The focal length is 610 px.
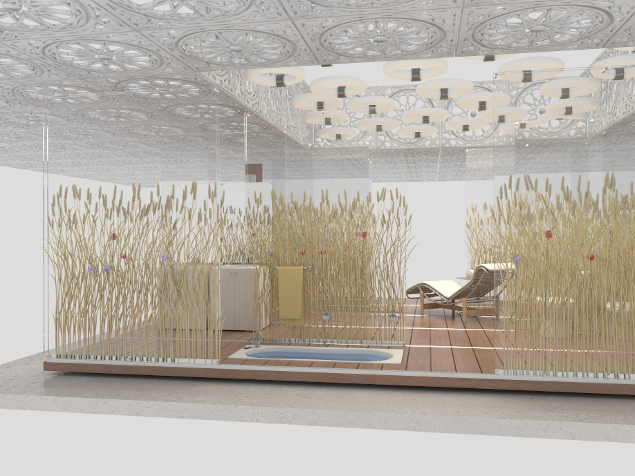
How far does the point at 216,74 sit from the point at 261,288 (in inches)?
94.4

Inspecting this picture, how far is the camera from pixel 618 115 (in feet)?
16.7

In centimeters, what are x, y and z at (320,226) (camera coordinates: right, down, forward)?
(3, -13, 681)

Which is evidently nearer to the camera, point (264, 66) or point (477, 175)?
point (264, 66)

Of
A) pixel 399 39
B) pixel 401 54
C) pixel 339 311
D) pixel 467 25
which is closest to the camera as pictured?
pixel 467 25

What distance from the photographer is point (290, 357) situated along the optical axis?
6302mm

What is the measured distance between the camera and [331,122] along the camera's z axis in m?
6.78

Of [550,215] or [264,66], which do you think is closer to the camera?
[550,215]

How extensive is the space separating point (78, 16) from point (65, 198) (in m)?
2.18

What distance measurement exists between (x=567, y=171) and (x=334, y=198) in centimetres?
251

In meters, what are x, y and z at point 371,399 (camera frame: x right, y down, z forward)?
(0.45, 1.35, 5.16)

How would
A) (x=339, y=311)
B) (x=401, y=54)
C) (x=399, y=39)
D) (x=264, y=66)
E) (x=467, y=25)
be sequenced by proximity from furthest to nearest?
(x=339, y=311), (x=264, y=66), (x=401, y=54), (x=399, y=39), (x=467, y=25)

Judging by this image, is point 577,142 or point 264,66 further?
point 264,66

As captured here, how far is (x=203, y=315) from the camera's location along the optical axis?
575 centimetres

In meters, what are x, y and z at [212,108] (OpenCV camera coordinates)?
(-0.99, -1.21, 5.72)

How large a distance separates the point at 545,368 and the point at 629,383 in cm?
67

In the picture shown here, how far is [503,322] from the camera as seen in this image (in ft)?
17.3

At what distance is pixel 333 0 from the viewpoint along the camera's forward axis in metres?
4.10

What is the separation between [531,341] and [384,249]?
1968 millimetres

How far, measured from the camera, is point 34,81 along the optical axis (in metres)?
6.20

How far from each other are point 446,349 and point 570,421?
2002 millimetres

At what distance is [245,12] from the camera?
4.29m

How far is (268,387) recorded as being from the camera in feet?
18.2
